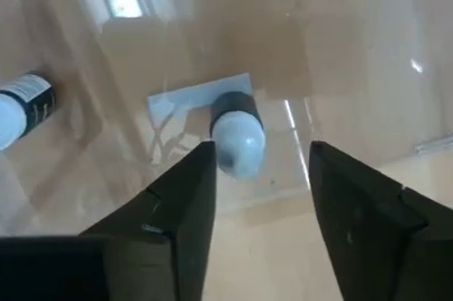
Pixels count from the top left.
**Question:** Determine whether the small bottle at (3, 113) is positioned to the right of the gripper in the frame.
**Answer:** No.

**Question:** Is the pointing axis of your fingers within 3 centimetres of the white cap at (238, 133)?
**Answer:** Yes.

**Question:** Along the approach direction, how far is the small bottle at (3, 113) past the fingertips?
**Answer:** Around 0.007 metres.

